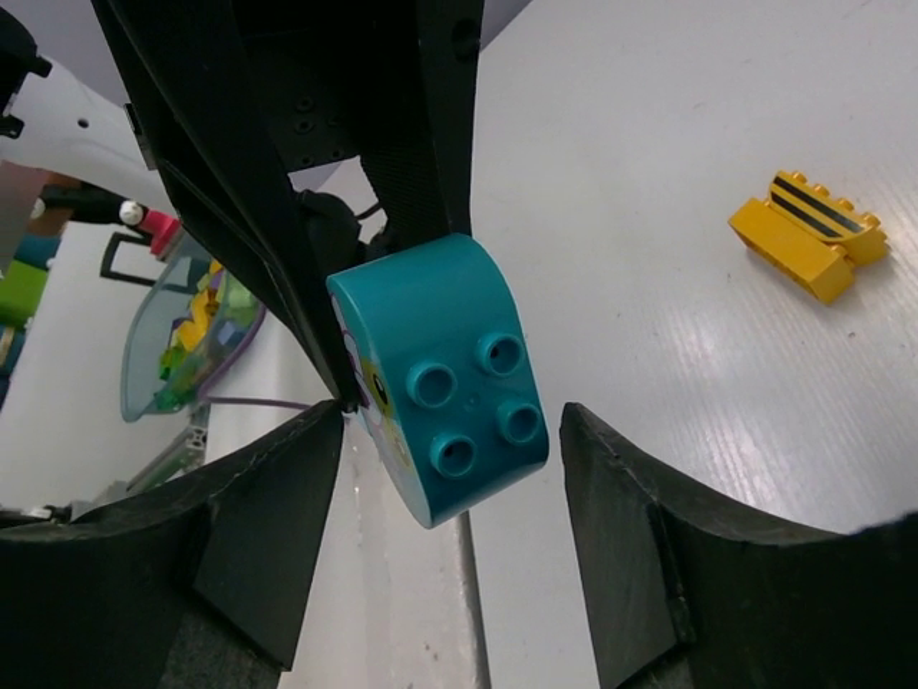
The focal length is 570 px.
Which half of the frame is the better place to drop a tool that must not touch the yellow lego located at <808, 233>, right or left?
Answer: left
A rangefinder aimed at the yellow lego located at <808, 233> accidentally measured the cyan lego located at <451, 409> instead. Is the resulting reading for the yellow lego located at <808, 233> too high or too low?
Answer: too low
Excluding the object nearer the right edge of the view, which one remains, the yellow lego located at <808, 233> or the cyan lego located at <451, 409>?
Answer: the cyan lego
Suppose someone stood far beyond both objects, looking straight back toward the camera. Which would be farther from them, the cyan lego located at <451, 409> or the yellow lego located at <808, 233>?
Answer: the cyan lego
